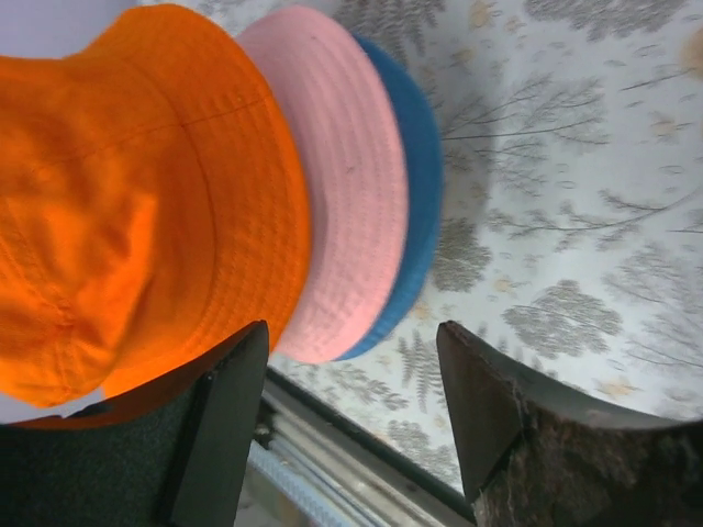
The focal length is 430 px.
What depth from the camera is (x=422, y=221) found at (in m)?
0.257

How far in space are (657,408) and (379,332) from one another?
0.587ft

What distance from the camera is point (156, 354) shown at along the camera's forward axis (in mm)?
199

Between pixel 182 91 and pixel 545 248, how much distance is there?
240mm

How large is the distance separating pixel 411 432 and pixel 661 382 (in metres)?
0.216

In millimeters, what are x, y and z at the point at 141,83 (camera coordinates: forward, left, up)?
(181, 91, 79)

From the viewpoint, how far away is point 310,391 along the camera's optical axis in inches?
19.76

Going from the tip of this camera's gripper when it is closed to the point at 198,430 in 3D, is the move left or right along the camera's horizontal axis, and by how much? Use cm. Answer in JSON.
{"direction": "left", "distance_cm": 2.9}

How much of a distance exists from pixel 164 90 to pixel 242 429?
149mm

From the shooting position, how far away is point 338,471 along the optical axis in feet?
1.611

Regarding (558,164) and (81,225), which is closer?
(81,225)

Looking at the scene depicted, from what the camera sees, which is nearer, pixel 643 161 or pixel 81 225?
pixel 81 225

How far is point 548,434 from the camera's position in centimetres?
6.1

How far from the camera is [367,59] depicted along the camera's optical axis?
22.1 cm

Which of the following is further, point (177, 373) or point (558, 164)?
point (558, 164)

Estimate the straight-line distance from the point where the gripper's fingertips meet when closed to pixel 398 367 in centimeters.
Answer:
26.7

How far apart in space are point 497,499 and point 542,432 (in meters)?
0.030

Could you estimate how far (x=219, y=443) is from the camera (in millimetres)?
93

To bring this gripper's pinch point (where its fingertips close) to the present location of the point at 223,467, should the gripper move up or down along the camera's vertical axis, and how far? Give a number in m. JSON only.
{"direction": "down", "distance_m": 0.026}

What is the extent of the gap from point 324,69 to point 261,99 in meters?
0.042

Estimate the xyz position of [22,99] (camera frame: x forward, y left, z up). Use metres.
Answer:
(0.160, 0.126, 0.064)

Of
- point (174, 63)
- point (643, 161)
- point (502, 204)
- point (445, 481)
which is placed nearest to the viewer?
point (174, 63)

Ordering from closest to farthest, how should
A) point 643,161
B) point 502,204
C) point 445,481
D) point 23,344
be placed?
point 23,344
point 643,161
point 502,204
point 445,481

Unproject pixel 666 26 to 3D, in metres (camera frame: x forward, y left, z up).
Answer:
(0.229, -0.167, 0.130)

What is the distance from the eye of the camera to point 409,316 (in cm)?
38.3

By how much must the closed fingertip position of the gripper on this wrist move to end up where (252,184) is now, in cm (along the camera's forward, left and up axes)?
(4.7, 4.7, 5.7)

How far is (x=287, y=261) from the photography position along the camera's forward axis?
0.210 metres
